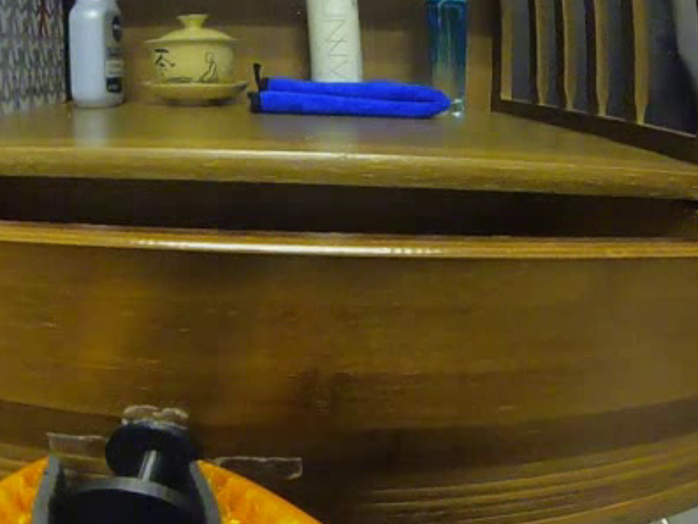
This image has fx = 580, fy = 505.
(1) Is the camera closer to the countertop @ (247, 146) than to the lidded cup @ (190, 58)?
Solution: Yes
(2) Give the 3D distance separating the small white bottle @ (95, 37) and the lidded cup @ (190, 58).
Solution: Approximately 75 mm
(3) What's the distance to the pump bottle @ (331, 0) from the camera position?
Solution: Approximately 429 mm
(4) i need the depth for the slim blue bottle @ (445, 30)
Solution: Approximately 443 mm
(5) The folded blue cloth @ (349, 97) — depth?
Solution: Approximately 386 mm
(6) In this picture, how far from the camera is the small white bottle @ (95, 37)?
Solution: Approximately 369 mm
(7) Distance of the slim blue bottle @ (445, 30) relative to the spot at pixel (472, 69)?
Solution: Approximately 115 mm
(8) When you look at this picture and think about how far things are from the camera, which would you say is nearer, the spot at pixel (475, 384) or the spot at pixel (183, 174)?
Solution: The spot at pixel (475, 384)
